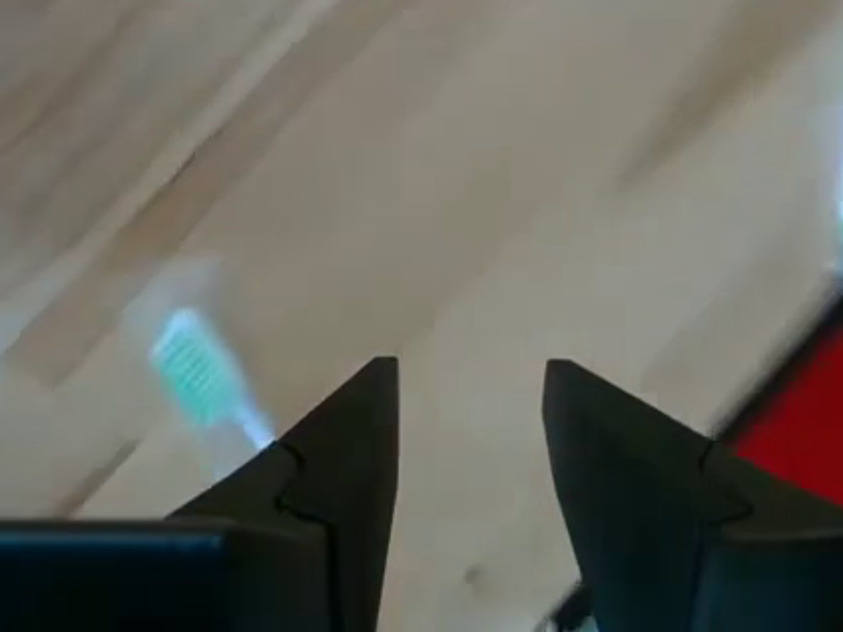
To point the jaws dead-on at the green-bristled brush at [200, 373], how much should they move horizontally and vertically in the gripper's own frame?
left by 68 millimetres, down by 32 millimetres
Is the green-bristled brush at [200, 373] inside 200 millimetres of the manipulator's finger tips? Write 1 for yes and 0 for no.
1
